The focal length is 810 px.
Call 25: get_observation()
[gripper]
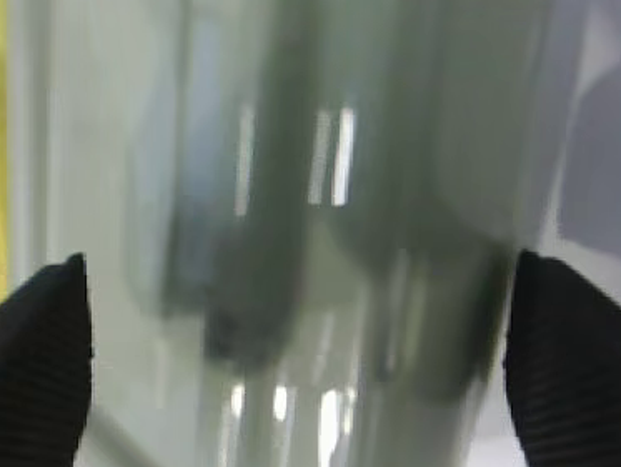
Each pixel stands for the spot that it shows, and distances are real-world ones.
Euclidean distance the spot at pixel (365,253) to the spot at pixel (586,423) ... 3.1 centimetres
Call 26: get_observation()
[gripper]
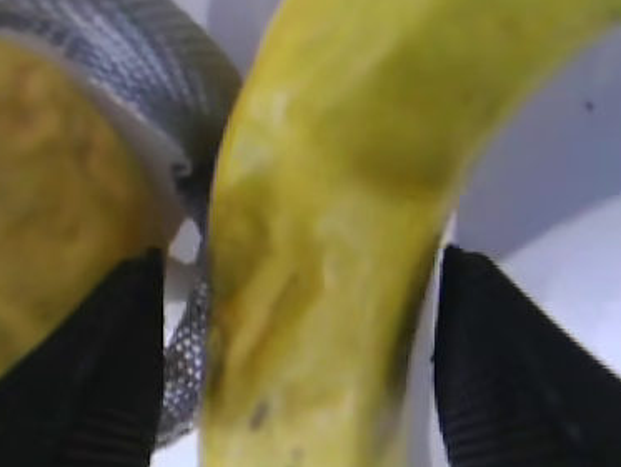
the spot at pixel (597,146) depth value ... 11.6 centimetres
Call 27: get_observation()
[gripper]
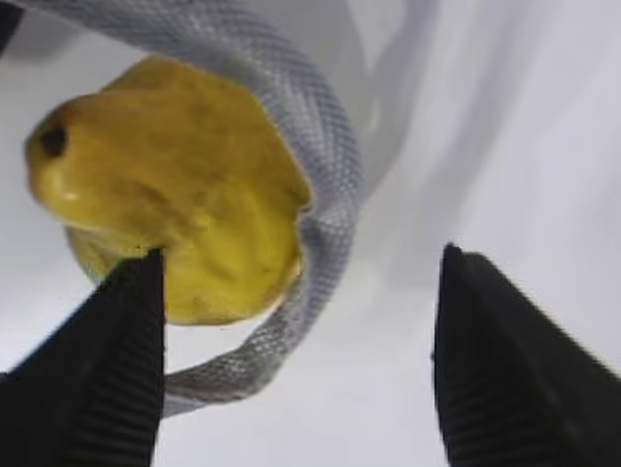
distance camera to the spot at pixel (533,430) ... 8.2 centimetres
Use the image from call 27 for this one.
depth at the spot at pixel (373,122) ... 23.7 centimetres
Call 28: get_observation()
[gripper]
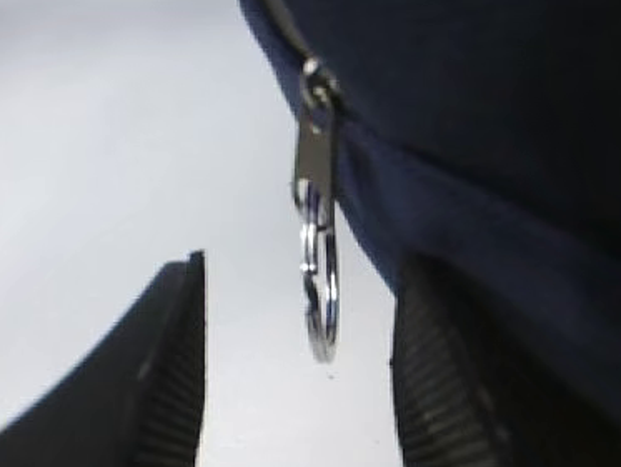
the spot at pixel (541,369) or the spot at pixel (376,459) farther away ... the spot at pixel (376,459)
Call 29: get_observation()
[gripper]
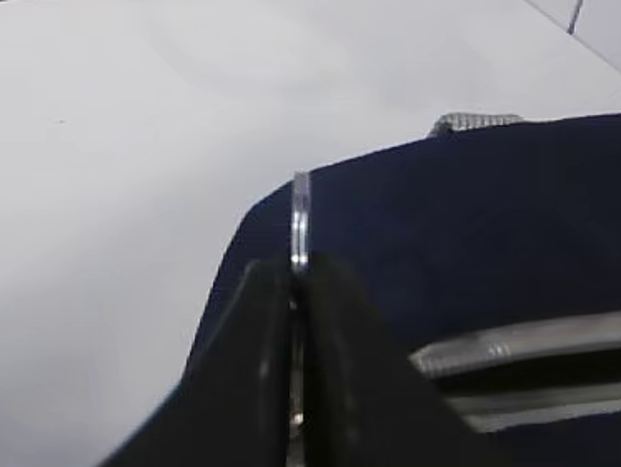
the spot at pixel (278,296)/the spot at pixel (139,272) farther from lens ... the spot at pixel (139,272)
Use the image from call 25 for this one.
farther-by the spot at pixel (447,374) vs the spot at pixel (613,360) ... 2.3 centimetres
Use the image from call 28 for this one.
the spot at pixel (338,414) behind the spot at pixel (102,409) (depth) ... 10.1 centimetres
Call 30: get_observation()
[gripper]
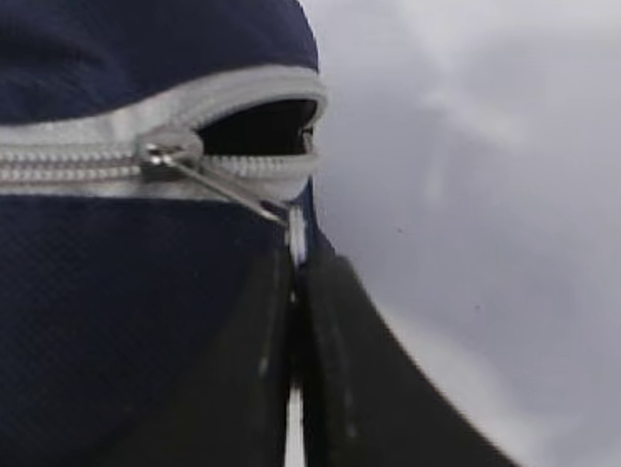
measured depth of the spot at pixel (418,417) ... 8.0 centimetres
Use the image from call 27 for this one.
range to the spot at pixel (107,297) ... 10.3 centimetres
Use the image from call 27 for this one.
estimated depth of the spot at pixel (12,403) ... 8.2 centimetres
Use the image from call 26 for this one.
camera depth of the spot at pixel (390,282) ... 10.1 centimetres
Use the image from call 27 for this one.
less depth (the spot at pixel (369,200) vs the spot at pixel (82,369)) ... the spot at pixel (82,369)
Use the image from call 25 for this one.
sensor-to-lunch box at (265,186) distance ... 10.4 centimetres
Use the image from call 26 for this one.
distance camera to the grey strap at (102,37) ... 13.0 centimetres
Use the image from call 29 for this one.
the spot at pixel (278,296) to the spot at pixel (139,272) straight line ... 38.6 centimetres
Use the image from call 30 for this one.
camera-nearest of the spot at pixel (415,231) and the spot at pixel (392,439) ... the spot at pixel (392,439)
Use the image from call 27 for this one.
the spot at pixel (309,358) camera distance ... 25.8 centimetres
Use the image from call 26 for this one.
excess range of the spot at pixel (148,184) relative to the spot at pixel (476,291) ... 3.5 centimetres
